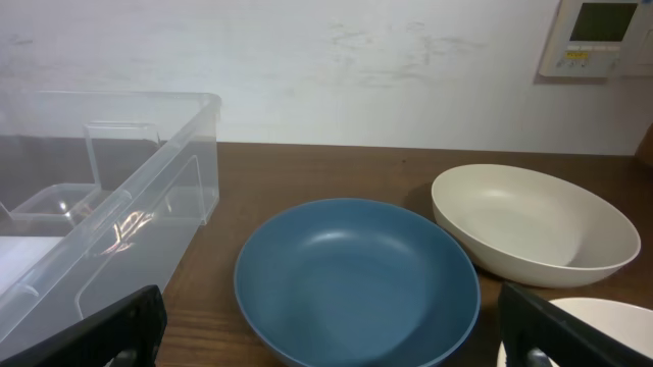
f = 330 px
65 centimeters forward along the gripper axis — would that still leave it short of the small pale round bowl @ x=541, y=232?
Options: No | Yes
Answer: No
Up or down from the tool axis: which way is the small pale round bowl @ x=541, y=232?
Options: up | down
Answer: down
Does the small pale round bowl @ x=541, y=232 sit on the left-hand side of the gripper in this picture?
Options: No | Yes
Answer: No
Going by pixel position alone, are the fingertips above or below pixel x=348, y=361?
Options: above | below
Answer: above
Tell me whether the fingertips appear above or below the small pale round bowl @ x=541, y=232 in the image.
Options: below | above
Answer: below
